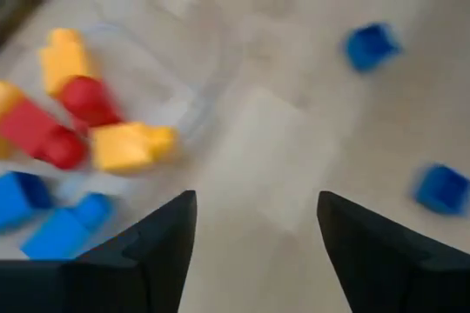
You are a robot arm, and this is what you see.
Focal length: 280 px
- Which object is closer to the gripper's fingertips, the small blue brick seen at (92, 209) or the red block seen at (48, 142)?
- The small blue brick.
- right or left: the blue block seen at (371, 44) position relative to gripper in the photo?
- Right.
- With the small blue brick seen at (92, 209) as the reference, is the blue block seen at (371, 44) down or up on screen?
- Up.
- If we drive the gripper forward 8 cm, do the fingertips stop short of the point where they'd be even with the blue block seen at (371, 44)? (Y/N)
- Y.
